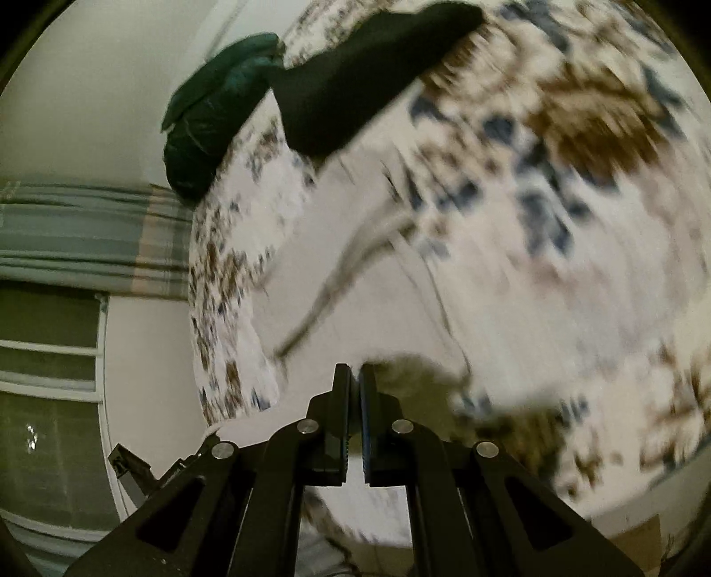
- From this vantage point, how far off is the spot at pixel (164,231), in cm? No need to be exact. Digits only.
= 150
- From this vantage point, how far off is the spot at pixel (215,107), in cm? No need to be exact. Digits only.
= 80
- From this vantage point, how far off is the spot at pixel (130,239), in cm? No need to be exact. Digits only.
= 129
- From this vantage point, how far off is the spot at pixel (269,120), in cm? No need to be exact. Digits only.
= 68
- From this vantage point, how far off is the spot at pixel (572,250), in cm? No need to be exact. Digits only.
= 15
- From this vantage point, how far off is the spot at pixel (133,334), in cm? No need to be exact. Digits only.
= 115
